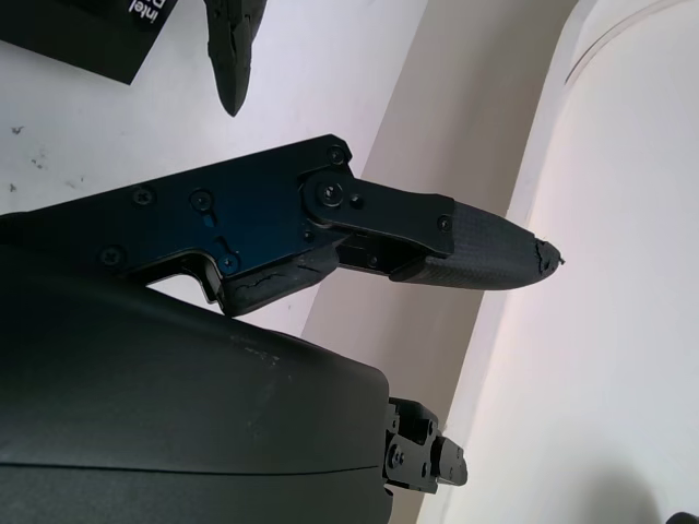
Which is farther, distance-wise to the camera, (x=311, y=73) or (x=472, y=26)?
(x=472, y=26)

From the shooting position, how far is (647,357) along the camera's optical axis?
0.588m

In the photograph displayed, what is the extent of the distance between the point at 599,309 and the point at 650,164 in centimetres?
22.9

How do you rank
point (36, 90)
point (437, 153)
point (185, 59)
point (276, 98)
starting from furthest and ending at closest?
point (437, 153)
point (276, 98)
point (185, 59)
point (36, 90)

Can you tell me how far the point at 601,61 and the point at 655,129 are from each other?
0.448 ft

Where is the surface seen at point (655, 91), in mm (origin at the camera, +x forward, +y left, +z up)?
(641, -448, 259)

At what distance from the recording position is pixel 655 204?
0.613 meters

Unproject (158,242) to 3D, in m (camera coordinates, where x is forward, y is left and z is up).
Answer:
(0.071, 0.033, 0.003)

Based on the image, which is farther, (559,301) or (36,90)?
(559,301)

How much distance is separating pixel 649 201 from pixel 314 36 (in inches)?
20.39

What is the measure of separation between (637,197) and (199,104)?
60.0cm

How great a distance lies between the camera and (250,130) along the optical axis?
44.7 centimetres

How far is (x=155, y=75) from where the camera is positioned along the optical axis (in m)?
0.312

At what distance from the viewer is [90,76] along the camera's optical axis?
266 millimetres

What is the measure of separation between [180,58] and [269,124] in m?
0.151

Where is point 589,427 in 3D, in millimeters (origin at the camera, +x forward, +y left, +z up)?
(588, -319, -227)

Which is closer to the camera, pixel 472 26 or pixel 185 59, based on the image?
pixel 185 59

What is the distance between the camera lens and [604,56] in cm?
66.6

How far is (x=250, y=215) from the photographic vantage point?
7.8cm

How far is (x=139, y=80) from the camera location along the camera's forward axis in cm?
30.0

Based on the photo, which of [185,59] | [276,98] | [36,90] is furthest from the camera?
[276,98]

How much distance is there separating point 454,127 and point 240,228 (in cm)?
69.1

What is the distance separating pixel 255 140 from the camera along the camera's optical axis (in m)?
0.459
